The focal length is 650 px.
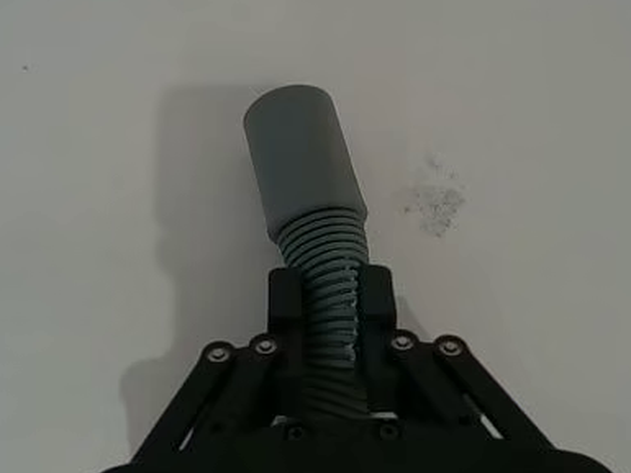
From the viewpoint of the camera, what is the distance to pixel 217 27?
236 millimetres

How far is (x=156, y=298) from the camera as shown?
0.673ft

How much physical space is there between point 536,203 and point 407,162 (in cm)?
4.6

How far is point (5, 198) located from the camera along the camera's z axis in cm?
21.4

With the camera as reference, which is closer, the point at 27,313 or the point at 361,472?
the point at 361,472

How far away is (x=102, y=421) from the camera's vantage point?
0.193 m

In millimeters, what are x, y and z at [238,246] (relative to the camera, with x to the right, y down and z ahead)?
(-25, 3, 211)

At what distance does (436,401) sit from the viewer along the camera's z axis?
5.56 inches

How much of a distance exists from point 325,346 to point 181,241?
0.071 metres

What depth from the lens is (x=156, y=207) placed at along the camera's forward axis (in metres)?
0.214

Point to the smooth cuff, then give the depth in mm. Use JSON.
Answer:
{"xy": [302, 159], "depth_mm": 181}

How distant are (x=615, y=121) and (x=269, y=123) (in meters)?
0.128

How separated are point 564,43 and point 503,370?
0.125 m

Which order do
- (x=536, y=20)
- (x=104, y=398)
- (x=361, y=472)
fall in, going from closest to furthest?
1. (x=361, y=472)
2. (x=104, y=398)
3. (x=536, y=20)

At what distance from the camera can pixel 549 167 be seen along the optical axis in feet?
0.733

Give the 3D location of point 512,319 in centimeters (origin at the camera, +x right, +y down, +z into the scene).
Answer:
(6.2, 2.6, 20.7)

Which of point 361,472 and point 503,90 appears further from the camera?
point 503,90

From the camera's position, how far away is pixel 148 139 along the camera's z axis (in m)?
0.221
